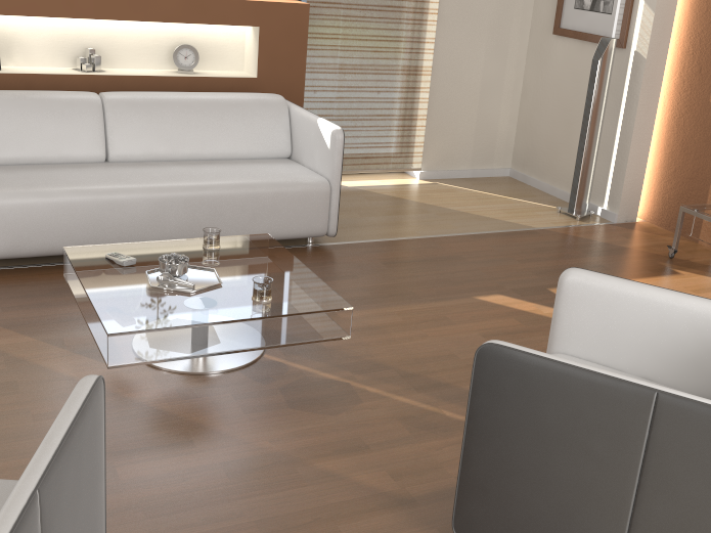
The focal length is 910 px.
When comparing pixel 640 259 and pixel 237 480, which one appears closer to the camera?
pixel 237 480

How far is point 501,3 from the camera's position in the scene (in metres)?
6.41

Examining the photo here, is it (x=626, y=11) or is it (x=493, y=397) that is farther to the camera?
(x=626, y=11)

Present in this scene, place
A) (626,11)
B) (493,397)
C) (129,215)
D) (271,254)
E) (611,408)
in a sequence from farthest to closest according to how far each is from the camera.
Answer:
1. (626,11)
2. (129,215)
3. (271,254)
4. (493,397)
5. (611,408)

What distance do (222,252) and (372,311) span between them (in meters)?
0.76

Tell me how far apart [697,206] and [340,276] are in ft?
7.06

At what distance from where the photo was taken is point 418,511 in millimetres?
2729

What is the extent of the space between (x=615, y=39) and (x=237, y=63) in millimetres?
2409

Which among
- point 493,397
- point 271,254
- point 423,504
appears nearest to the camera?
point 493,397

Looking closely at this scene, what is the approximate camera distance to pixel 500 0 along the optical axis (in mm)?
6396

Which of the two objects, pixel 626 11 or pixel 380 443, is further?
pixel 626 11

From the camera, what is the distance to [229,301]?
3.36 metres

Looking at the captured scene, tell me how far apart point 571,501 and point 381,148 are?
14.2 feet

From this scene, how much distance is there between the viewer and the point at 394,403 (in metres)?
3.35

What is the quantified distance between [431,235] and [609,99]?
163 cm

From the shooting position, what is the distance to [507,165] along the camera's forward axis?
22.7 ft

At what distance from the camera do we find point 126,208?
173 inches

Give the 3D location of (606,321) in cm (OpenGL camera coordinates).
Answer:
(80, -18, -288)

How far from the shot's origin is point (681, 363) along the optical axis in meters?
2.79

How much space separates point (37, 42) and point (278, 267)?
257 centimetres

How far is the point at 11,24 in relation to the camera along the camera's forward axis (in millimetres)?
5229

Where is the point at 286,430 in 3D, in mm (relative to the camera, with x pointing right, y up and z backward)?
(-233, -558, -3112)

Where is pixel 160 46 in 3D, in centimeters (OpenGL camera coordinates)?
(-121, 136, -563)
